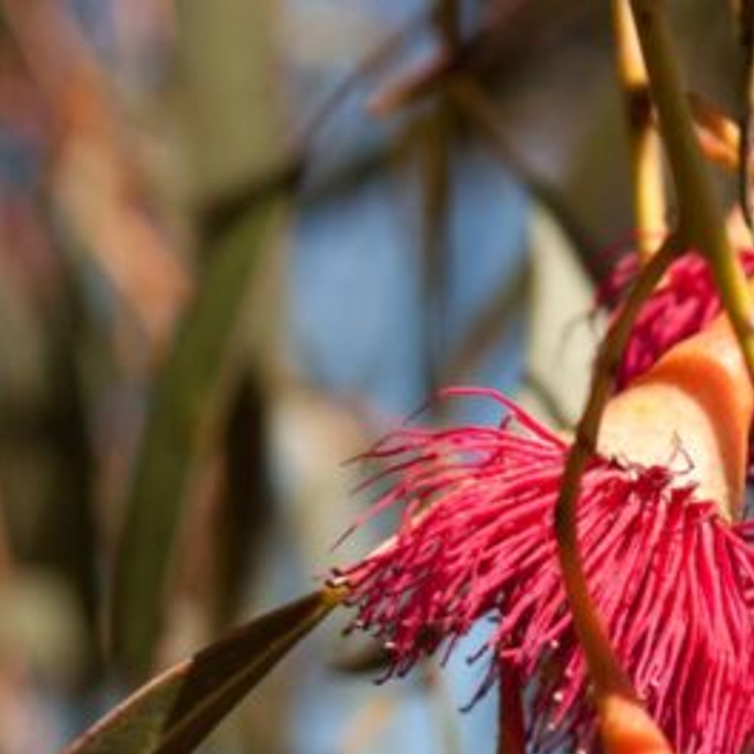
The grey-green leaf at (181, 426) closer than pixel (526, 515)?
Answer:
no
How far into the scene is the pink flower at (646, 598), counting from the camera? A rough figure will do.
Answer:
~272 mm
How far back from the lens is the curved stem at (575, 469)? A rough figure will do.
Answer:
~249 mm
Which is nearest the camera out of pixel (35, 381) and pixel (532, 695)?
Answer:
pixel (532, 695)
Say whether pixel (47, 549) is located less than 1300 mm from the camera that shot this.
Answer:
yes
